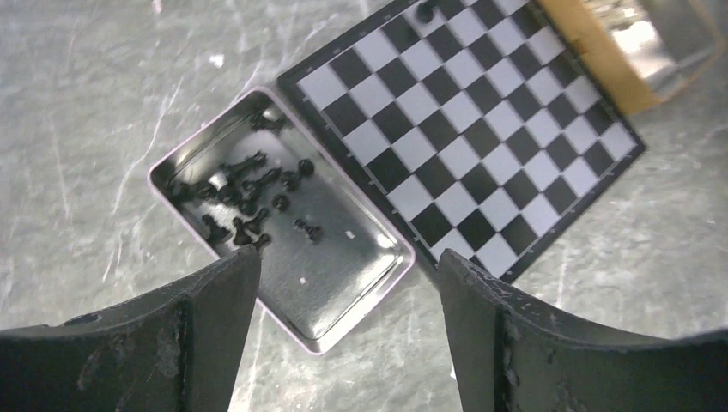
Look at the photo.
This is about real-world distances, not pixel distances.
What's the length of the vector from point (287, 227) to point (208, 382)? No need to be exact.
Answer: around 24 centimetres
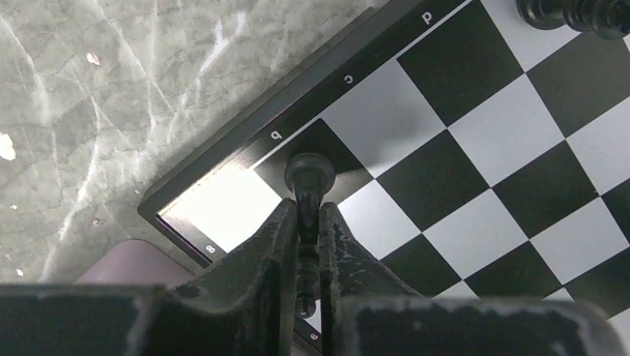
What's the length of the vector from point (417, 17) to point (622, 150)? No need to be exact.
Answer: around 9 centimetres
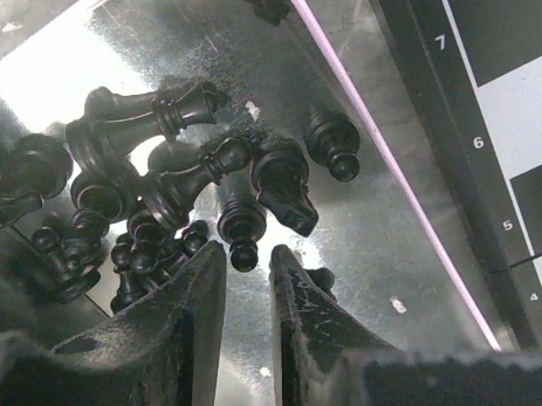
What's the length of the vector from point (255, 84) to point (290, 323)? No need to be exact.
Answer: around 8 centimetres
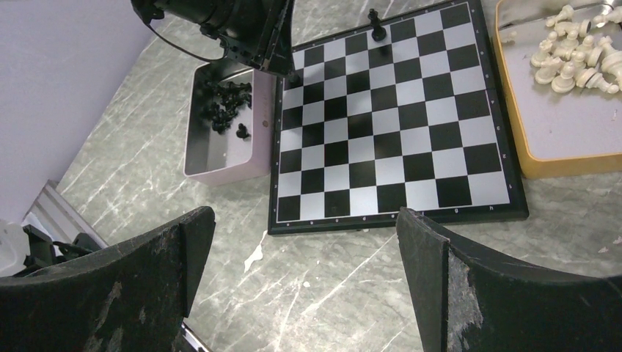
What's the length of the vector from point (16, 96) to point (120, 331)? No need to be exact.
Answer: around 72 centimetres
